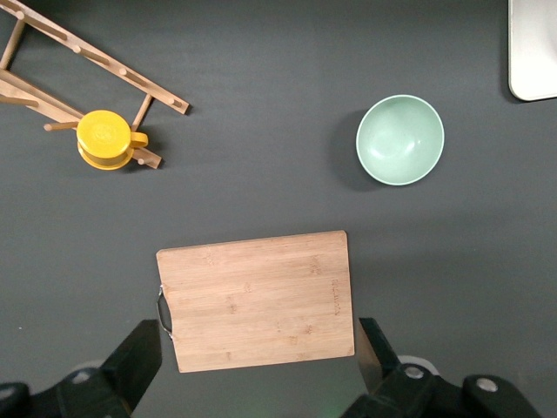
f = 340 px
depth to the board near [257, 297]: 0.601 meters
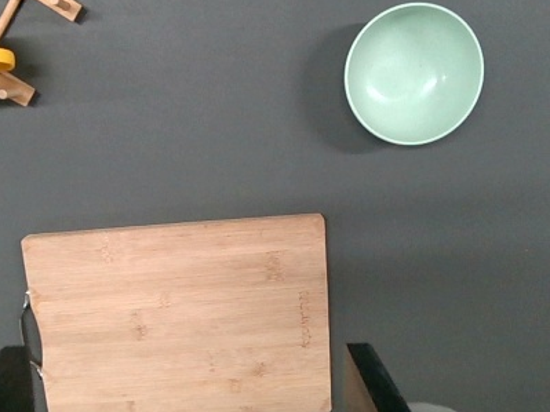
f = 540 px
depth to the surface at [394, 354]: 0.651 meters
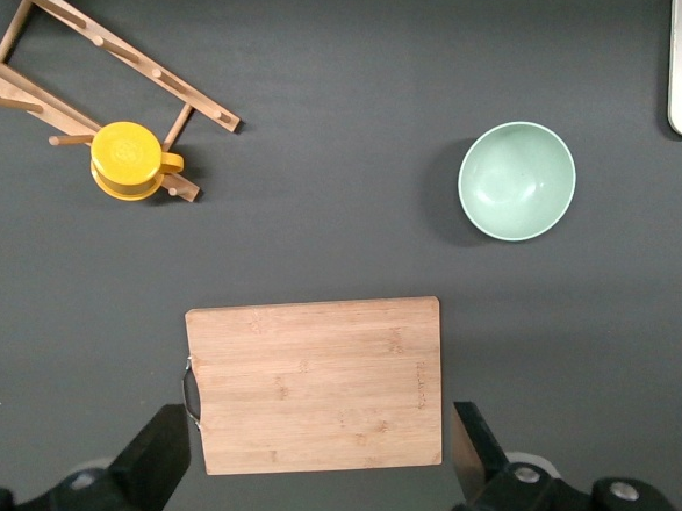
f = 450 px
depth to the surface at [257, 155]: 0.567 meters
